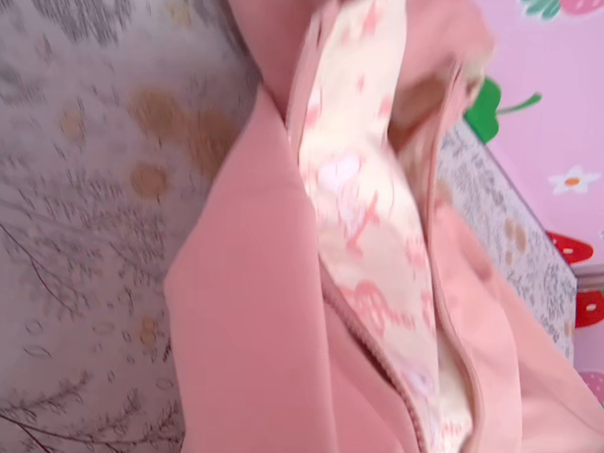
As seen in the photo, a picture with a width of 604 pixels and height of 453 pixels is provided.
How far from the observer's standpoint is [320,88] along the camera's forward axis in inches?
8.32

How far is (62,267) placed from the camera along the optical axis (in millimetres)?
202

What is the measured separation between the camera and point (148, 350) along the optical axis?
0.221 meters

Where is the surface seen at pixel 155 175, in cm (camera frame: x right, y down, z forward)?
(-8.6, -2.6, 24.6)

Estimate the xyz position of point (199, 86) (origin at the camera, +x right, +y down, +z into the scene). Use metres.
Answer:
(-0.066, -0.080, 0.279)

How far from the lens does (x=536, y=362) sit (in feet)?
1.099

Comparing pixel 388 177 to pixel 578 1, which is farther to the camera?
pixel 578 1

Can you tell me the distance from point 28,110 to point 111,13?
7.4 centimetres

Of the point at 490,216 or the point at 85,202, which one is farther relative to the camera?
the point at 490,216

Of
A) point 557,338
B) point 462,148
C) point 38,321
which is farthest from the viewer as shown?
point 557,338

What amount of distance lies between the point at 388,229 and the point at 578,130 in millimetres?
481

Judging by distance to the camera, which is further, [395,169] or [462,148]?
[462,148]

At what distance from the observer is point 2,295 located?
7.17 inches

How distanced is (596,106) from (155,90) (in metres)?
0.522

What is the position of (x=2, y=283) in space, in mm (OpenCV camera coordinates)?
(-137, 25, 183)

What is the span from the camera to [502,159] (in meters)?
0.638

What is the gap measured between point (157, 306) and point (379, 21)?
0.184 meters

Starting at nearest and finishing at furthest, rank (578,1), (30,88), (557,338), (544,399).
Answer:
(30,88) → (544,399) → (578,1) → (557,338)

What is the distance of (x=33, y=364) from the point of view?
0.184 meters

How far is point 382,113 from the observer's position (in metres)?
0.248

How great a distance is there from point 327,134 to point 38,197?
143 millimetres

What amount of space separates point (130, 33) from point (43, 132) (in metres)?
0.078

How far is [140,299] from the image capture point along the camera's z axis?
0.736ft
